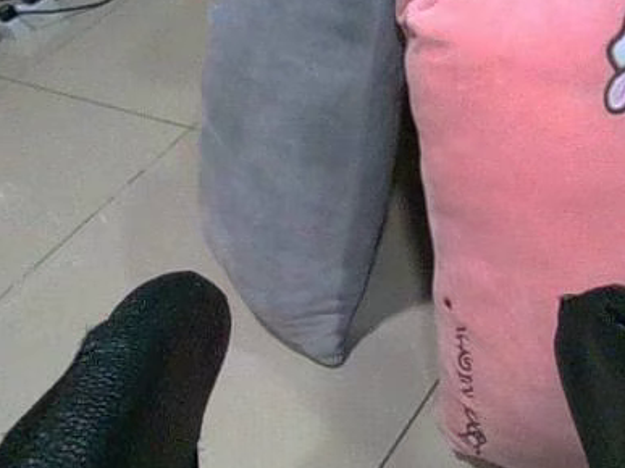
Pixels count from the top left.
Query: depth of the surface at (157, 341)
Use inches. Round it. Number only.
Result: 3
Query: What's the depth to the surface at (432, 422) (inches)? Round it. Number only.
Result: 22
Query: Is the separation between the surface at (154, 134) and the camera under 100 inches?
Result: yep
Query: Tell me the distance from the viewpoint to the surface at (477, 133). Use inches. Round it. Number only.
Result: 16
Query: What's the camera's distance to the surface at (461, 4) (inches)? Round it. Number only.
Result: 16
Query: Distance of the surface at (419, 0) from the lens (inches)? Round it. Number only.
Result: 17
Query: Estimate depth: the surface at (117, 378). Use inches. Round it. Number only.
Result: 3
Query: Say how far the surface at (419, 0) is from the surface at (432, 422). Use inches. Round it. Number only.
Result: 14
